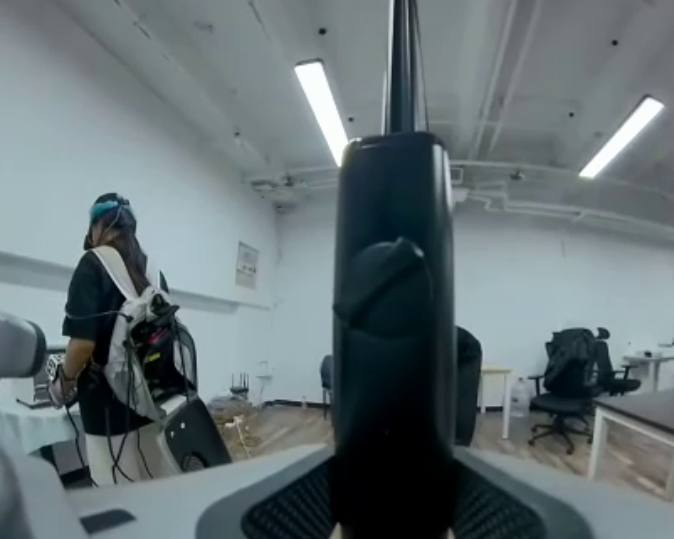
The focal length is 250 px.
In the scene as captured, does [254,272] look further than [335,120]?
Yes

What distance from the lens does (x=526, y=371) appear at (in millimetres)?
2661

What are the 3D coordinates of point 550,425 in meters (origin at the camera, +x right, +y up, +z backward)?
(2.259, -1.632, -1.763)

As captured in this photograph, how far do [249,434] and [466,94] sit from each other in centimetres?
453.4

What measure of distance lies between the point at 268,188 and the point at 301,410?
10.940ft

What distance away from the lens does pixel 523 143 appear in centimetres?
283.3

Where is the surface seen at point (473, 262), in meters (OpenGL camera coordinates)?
(1.910, 0.152, -3.291)

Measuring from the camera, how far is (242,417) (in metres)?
2.80

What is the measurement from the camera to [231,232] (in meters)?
3.37

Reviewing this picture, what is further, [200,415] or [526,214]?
[526,214]

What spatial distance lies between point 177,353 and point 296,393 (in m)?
3.18

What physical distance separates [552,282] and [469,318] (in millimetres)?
1402

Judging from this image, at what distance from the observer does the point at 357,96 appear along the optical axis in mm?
2665

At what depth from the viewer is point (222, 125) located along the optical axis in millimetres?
2729

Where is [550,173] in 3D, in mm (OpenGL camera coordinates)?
(2874, 1523, -2781)

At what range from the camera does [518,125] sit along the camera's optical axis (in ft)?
8.53

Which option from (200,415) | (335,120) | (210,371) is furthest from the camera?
(210,371)

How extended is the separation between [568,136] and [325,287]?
417.5cm

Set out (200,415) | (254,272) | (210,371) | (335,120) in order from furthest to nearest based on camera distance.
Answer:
(254,272) → (210,371) → (335,120) → (200,415)

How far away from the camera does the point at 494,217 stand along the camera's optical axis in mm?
3355

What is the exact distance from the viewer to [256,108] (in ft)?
9.12

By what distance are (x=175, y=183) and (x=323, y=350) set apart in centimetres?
285.7

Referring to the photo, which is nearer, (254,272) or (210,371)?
(210,371)
